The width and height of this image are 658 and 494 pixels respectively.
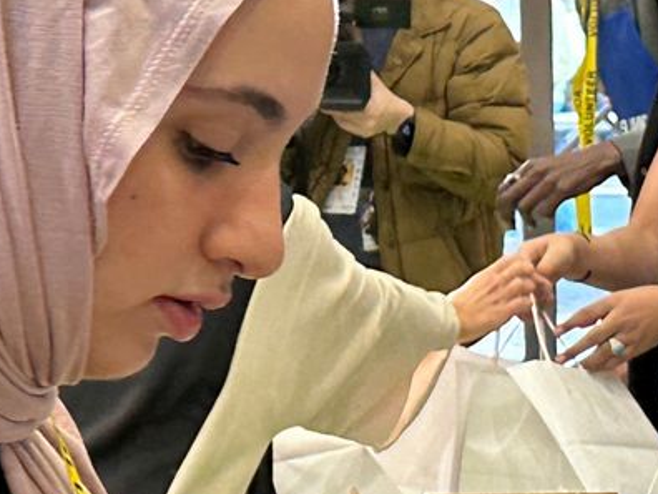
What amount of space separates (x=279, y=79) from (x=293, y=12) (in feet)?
0.11

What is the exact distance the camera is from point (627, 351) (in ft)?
10.1

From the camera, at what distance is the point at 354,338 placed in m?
2.64

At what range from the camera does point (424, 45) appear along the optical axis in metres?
5.01

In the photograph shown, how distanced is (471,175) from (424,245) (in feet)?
0.85

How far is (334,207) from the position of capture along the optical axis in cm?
453

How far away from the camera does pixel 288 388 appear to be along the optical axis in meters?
2.56

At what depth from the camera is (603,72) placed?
424cm

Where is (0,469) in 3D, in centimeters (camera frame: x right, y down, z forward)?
(-17, 12, 109)

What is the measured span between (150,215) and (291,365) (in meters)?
1.57

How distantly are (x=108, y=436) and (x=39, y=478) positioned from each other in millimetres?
1468

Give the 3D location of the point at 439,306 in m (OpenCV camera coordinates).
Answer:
(0.15, 0.08, 2.77)

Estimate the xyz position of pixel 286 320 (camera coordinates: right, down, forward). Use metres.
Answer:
(-0.05, 0.09, 2.58)

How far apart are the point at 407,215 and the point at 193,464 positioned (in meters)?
2.44

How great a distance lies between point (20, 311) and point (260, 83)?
159 millimetres

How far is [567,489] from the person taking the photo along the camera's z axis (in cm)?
279

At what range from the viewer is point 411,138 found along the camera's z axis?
470cm

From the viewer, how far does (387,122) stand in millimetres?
4487
